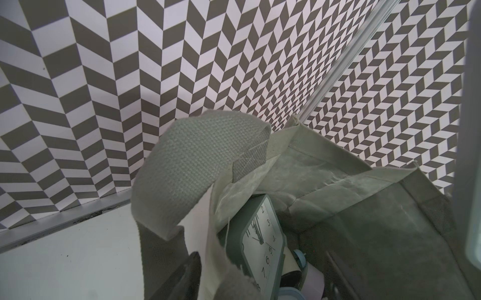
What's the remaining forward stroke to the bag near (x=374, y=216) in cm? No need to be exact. about 11 centimetres
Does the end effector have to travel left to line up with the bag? no
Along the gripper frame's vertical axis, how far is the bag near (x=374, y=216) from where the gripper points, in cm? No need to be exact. 8 centimetres down
